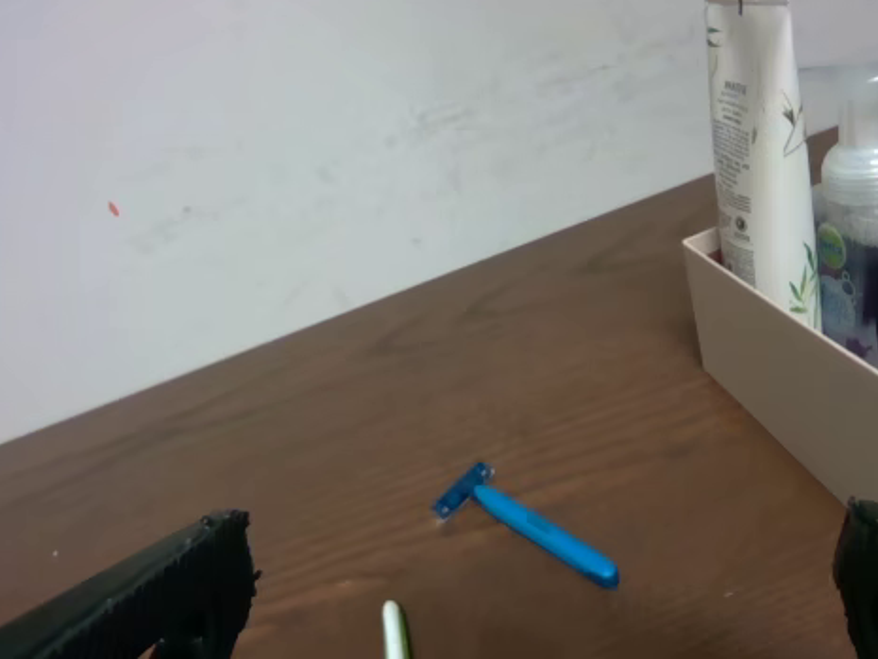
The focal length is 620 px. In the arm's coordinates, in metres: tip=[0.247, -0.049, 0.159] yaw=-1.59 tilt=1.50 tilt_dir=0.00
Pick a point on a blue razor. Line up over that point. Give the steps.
Blue razor: pixel (578, 556)
Going straight down, the gripper lands: below the image
Error right in the image ≈ -0.017 m
Error up in the image ≈ 0.125 m
Image right, in the arm's axes = (cos(yaw), sin(yaw)) = (cos(-1.59), sin(-1.59)) = (-0.019, -1.000)
Image up, in the arm's axes = (-sin(yaw), cos(yaw)) = (1.000, -0.019)
Move = error right × image right + error up × image up = -0.017 × (-0.019, -1.000) + 0.125 × (1.000, -0.019) = (0.125, 0.015) m
New position = tip + move = (0.247, -0.049) + (0.125, 0.015) = (0.372, -0.034) m
Length of the move = √(0.125² + 0.015²) = 0.126 m
Lined up before moving (within 0.02 m)? 0.126 ≥ 0.02, so no
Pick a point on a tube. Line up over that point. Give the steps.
Tube: pixel (763, 180)
Going straight down, the gripper lands: below the image
Error right in the image ≈ 0.105 m
Error up in the image ≈ 0.219 m
Image right, in the arm's axes = (cos(yaw), sin(yaw)) = (cos(-1.59), sin(-1.59)) = (-0.019, -1.000)
Image up, in the arm's axes = (-sin(yaw), cos(yaw)) = (1.000, -0.019)
Move = error right × image right + error up × image up = 0.105 × (-0.019, -1.000) + 0.219 × (1.000, -0.019) = (0.217, -0.109) m
New position = tip + move = (0.247, -0.049) + (0.217, -0.109) = (0.464, -0.158) m
Length of the move = √(0.217² + (-0.109)²) = 0.243 m
Lined up before moving (within 0.02 m)? 0.243 ≥ 0.02, so no
